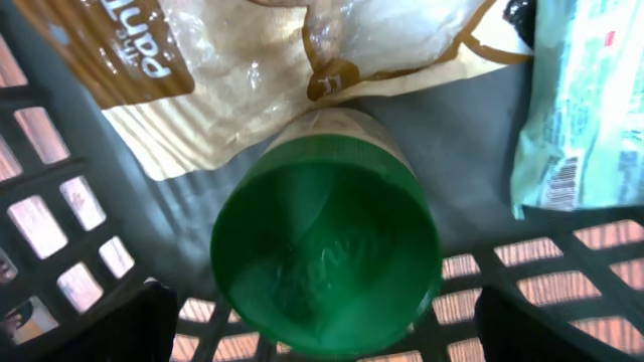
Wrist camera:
If the gripper were moved 4 centimeters forward, would its fingertips stop short of the pale green packet seen at x=583, y=101? Yes or no?
=> Yes
If the goal is clearance from the barcode seen at x=564, y=183, is the correct sideways move for the gripper right or left?
=> Left
left or right: gripper position relative to the pale green packet seen at x=583, y=101 in the image?
=> Left
With respect to the barcode seen at x=564, y=183, does the pale green packet seen at x=583, y=101 appear down or up in the frame?
=> Up
